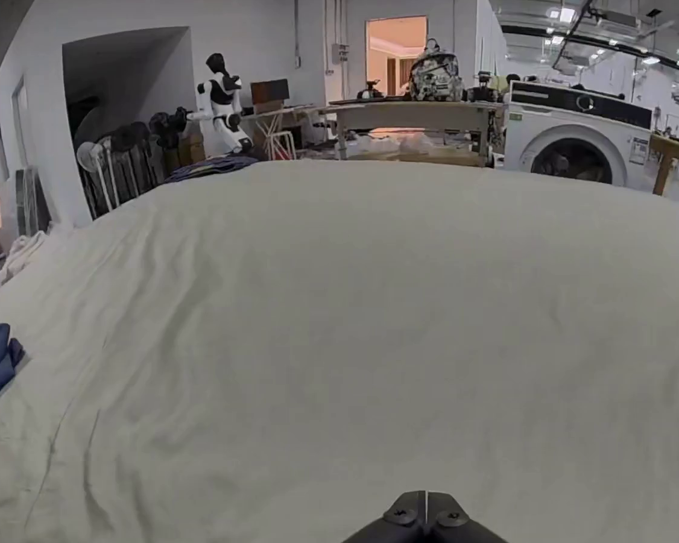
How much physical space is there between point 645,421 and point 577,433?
0.059 metres

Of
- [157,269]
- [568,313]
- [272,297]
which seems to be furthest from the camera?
[157,269]

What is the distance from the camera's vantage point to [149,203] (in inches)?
34.96

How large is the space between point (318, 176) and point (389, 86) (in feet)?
20.939

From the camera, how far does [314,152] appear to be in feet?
17.230

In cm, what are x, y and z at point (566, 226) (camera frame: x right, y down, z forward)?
(34.3, -8.7, 45.2)

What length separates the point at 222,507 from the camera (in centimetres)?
16.9

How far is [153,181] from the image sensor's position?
15.113 ft

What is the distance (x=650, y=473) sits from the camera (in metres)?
0.120

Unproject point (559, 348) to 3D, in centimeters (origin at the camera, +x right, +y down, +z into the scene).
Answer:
(17.6, 5.8, 23.1)

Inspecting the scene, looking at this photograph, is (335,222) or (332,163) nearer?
(335,222)

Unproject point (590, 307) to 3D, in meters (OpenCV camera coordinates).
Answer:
(0.243, 0.025, 0.271)

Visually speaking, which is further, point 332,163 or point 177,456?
point 332,163

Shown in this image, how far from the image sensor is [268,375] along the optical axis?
0.851 ft

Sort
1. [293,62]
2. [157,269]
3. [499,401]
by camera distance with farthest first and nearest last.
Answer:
[293,62] > [157,269] > [499,401]

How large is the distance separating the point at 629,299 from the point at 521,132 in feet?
3.831

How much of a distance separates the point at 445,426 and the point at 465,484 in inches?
1.70

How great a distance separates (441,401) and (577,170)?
4.634 ft

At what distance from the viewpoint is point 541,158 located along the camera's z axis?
1210mm

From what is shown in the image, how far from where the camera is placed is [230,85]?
349.0cm

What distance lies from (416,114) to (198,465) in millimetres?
1587

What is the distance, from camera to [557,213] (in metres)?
0.512

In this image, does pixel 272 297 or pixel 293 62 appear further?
pixel 293 62
